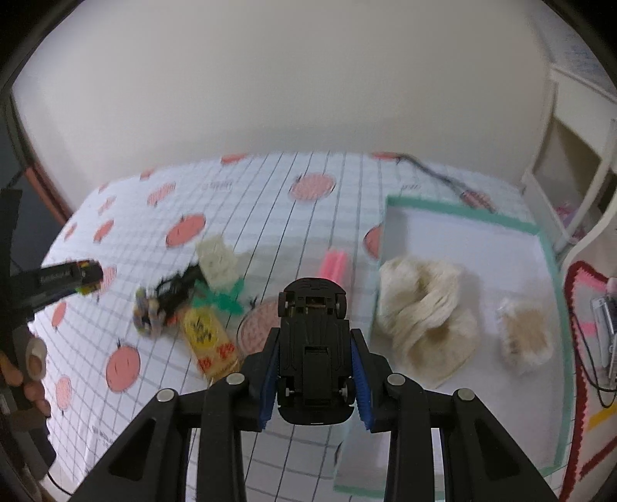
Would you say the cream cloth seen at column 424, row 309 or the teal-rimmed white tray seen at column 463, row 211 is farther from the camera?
the teal-rimmed white tray
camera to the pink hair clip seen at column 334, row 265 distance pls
about 22.1 centimetres
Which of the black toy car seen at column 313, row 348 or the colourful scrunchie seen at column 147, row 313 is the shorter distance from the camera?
the black toy car
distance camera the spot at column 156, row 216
about 35.3 centimetres
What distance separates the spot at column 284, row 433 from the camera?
about 15.9 centimetres
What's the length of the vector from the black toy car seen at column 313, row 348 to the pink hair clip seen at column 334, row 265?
about 13.4 centimetres
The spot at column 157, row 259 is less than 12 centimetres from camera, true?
no
